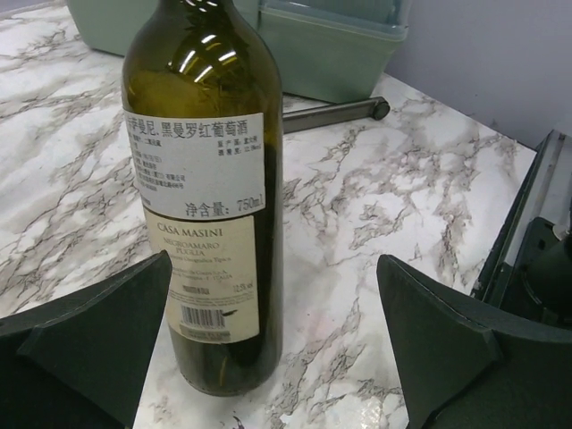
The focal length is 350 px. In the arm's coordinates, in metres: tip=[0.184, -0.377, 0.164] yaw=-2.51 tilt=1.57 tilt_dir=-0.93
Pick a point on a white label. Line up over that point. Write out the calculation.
White label: at (199, 167)
Where the gripper would land: (258, 326)
Error right in the picture ≈ -0.036 m
Error up in the picture ≈ 0.032 m
Picture right, in the arm's axes = (cos(yaw), sin(yaw)) = (cos(-2.51), sin(-2.51)) = (-0.807, -0.590)
Picture up, in the arm's axes = (-sin(yaw), cos(yaw)) = (0.590, -0.807)
Move = error right * picture right + error up * picture up = -0.036 * (-0.807, -0.590) + 0.032 * (0.590, -0.807) = (0.048, -0.005) m
Goal = tip + move = (0.184, -0.377) + (0.048, -0.005) = (0.232, -0.382) m
Distance to move = sqrt(0.048^2 + (-0.005)^2) = 0.048 m
Lined up before the move (within 0.02 m)? 0.048 >= 0.02, so no
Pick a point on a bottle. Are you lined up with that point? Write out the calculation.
Bottle: at (201, 93)
Where the gripper would land: (258, 326)
Error right in the picture ≈ -0.037 m
Error up in the picture ≈ 0.048 m
Picture right, in the arm's axes = (cos(yaw), sin(yaw)) = (cos(-2.51), sin(-2.51)) = (-0.807, -0.590)
Picture up, in the arm's axes = (-sin(yaw), cos(yaw)) = (0.590, -0.807)
Move = error right * picture right + error up * picture up = -0.037 * (-0.807, -0.590) + 0.048 * (0.590, -0.807) = (0.058, -0.017) m
Goal = tip + move = (0.184, -0.377) + (0.058, -0.017) = (0.242, -0.394) m
Distance to move = sqrt(0.058^2 + (-0.017)^2) = 0.060 m
Lined up (within 0.02 m)? 0.060 >= 0.02, so no
